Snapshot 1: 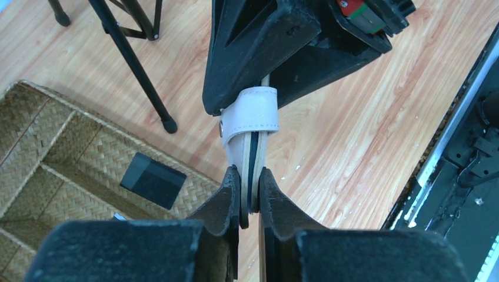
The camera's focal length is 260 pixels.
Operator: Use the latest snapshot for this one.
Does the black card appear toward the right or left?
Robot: left
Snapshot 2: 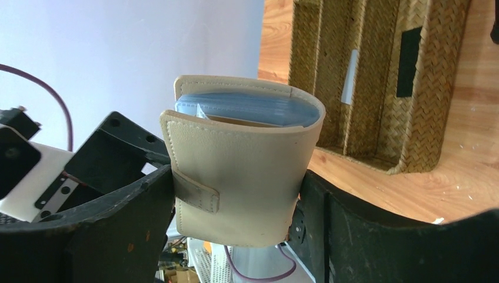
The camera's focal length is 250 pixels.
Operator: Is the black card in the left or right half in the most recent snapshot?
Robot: right
